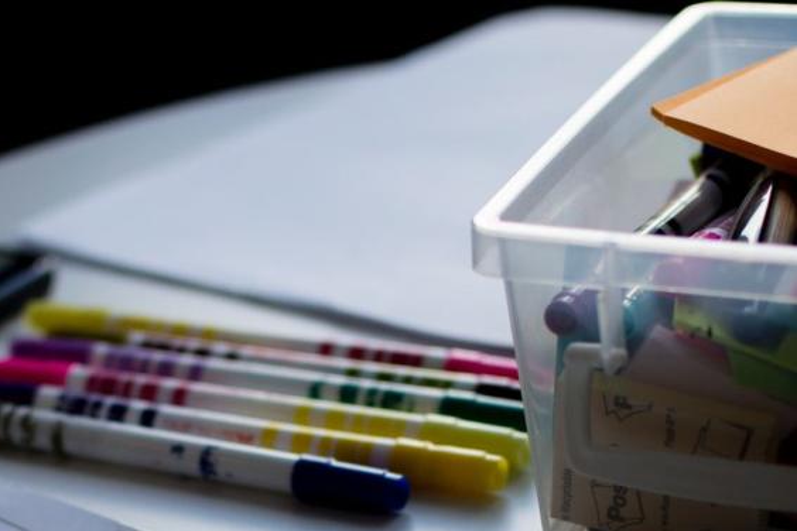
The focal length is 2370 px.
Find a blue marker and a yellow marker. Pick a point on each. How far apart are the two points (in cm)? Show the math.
Blue marker: pixel (147, 448), depth: about 65.2 cm
Yellow marker: pixel (260, 341), depth: about 70.5 cm
Offset in the image plane: about 4.7 cm
Depth offset = 70.5 - 65.2 = 5.3 cm
Distance = sqrt(offset in the image plane^2 + depth offset^2) = sqrt(4.7^2 + 5.3^2) = 7.1 cm
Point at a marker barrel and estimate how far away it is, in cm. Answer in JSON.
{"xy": [277, 408], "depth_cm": 66.0}
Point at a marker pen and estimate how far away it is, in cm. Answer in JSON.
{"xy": [267, 435], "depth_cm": 64.7}
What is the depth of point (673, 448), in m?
0.562
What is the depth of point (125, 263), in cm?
77.6
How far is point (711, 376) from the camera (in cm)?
55.3
